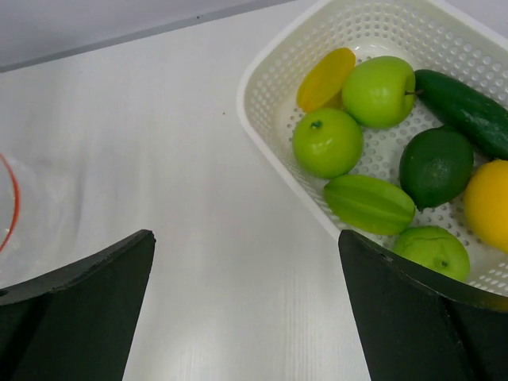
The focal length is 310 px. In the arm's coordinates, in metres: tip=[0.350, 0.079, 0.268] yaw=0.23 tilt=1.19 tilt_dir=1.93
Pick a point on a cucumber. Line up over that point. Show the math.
Cucumber: at (459, 106)
Where the gripper would land: (312, 268)
Gap right in the picture: about 0.170 m
Gap up in the picture: about 0.159 m
Picture right, in the arm's axes = (cos(yaw), sin(yaw)) = (cos(0.23), sin(0.23)) = (0.974, 0.228)
Picture up, in the arm's axes = (-sin(yaw), cos(yaw)) = (-0.228, 0.974)
Move = gap right * picture right + gap up * picture up = 0.170 * (0.974, 0.228) + 0.159 * (-0.228, 0.974) = (0.129, 0.194) m
Goal = tip + move = (0.350, 0.079) + (0.129, 0.194) = (0.479, 0.273) m
Length of the move = sqrt(0.129^2 + 0.194^2) = 0.233 m
Lined up already (within 0.02 m)? 0.233 >= 0.02, so no
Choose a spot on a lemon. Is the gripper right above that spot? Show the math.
Lemon: at (486, 194)
Where the gripper would land: (312, 268)
Gap right in the picture: about 0.173 m
Gap up in the picture: about 0.058 m
Picture right, in the arm's axes = (cos(yaw), sin(yaw)) = (cos(0.23), sin(0.23)) = (0.974, 0.228)
Picture up, in the arm's axes = (-sin(yaw), cos(yaw)) = (-0.228, 0.974)
Move = gap right * picture right + gap up * picture up = 0.173 * (0.974, 0.228) + 0.058 * (-0.228, 0.974) = (0.155, 0.096) m
Goal = tip + move = (0.350, 0.079) + (0.155, 0.096) = (0.505, 0.175) m
Length of the move = sqrt(0.155^2 + 0.096^2) = 0.182 m
Lined up (within 0.02 m)? 0.182 >= 0.02, so no
